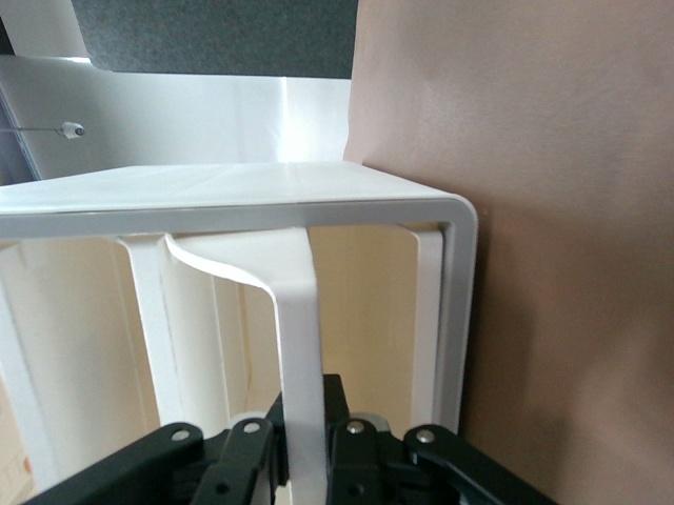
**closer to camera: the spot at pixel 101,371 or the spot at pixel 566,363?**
spot at pixel 566,363

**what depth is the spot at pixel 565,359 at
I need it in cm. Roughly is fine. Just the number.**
15

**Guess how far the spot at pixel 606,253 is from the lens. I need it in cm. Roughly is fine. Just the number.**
13

